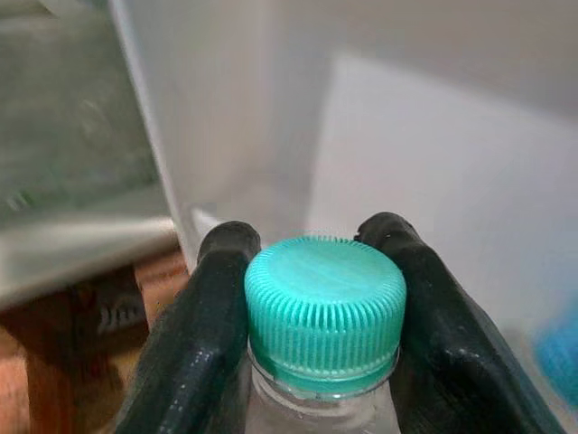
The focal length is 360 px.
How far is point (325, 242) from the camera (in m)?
0.080
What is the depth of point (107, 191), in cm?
46.8
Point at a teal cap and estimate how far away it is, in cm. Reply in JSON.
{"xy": [326, 297], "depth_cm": 6.2}
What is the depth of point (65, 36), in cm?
33.9
